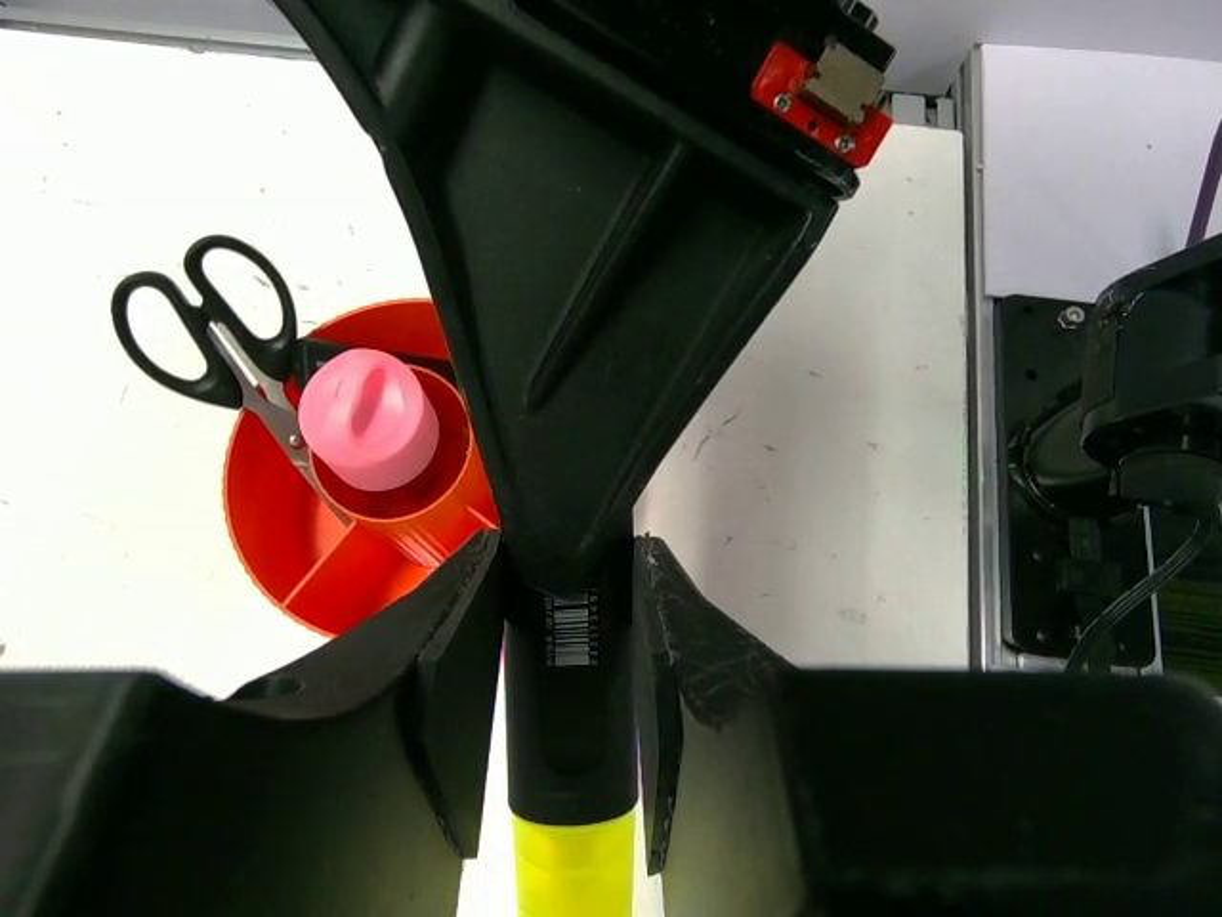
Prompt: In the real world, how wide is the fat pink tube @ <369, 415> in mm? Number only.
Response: 42

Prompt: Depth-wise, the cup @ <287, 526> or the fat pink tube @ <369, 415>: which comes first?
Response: fat pink tube

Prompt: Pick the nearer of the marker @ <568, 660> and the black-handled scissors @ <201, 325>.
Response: marker

